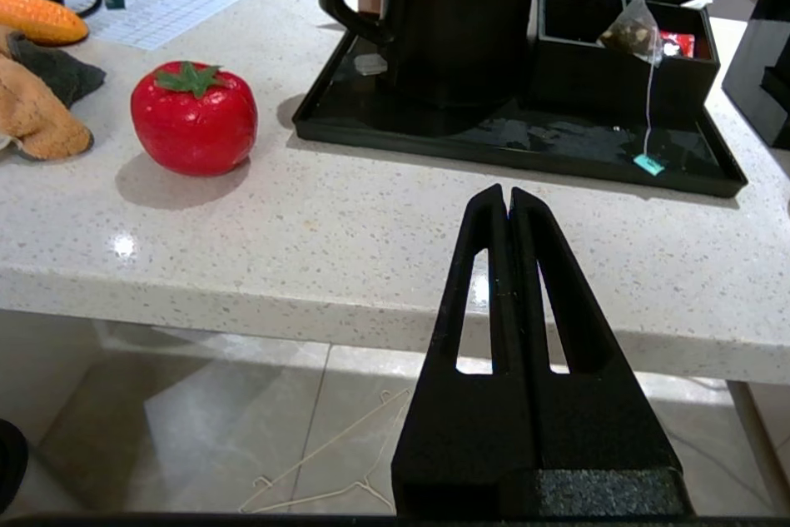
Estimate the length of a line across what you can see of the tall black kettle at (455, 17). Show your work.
Real size ≈ 16.2 cm
Edge pixels: (333, 17), (528, 17)
Apparent size = 528 − 333 = 195 px
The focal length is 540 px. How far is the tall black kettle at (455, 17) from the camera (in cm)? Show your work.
Distance = focal length × real size / apparent size = 540 × 16.2 / 195 = 44.9 cm
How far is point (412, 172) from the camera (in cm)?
40.8
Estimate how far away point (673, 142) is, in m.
0.476
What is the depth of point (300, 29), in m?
0.576
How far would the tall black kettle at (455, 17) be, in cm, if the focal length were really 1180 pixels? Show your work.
Distance = focal length × real size / apparent size = 1180 × 16.2 / 195 = 98.0 cm
